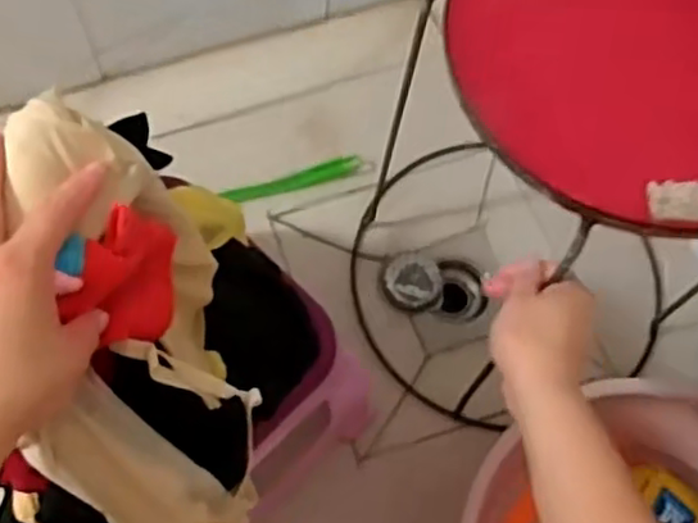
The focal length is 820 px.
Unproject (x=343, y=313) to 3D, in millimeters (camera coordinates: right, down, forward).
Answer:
(-9, 61, 969)

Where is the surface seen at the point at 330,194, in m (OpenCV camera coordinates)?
(-0.024, -0.082, 1.004)

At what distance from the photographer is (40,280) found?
15.01 inches

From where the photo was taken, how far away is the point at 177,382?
46.0 centimetres

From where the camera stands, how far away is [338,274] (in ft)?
3.223

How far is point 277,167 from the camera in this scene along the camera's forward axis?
99.7 cm

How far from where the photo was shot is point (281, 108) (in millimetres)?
1059

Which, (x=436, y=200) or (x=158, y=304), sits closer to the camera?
(x=158, y=304)

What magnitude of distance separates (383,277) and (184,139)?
29.7 cm

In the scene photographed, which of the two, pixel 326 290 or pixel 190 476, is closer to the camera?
pixel 190 476

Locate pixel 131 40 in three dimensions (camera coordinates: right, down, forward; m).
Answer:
(-0.273, -0.277, 1.012)

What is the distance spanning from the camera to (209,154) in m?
0.994

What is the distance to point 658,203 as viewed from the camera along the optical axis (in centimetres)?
51.6

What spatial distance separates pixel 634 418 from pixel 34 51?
0.811m

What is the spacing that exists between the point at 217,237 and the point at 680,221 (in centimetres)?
31.0

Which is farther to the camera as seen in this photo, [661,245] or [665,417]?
[661,245]

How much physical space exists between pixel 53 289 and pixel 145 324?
3.54 inches

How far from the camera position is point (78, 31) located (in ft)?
3.179

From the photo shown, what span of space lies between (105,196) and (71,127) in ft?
0.135

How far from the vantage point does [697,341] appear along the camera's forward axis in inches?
41.03

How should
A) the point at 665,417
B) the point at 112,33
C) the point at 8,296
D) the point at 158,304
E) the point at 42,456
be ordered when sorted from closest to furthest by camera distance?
the point at 8,296
the point at 42,456
the point at 158,304
the point at 665,417
the point at 112,33

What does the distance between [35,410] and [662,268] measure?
0.834 meters

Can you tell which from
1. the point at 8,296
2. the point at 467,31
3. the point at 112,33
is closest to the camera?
the point at 8,296
